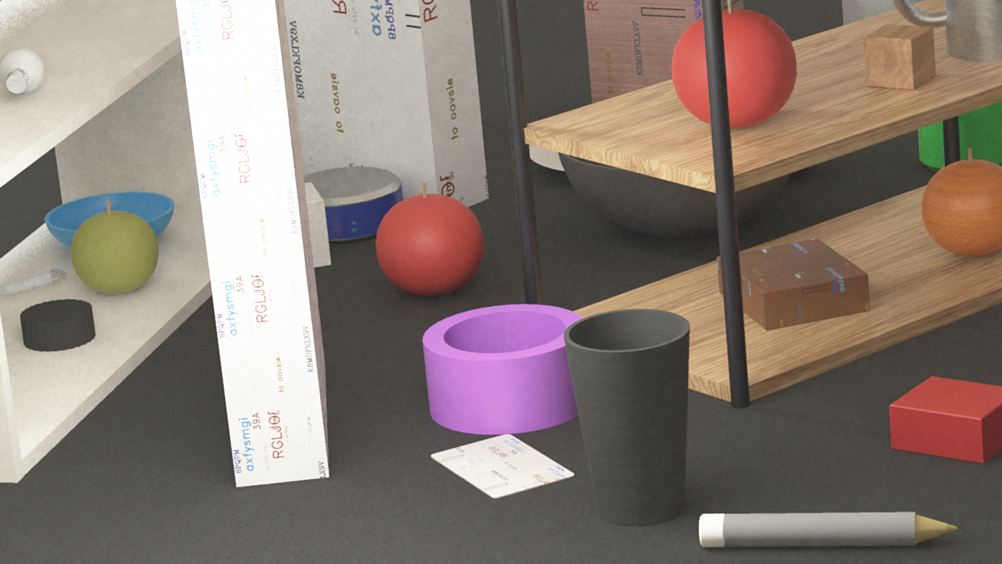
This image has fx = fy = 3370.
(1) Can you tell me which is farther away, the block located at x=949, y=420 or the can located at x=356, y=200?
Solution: The can is more distant.
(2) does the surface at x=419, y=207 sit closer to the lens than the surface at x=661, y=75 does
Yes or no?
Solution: Yes.
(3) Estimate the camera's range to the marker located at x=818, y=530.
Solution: I'd say 1.8 m.
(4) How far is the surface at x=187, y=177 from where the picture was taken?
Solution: I'd say 2.5 m.
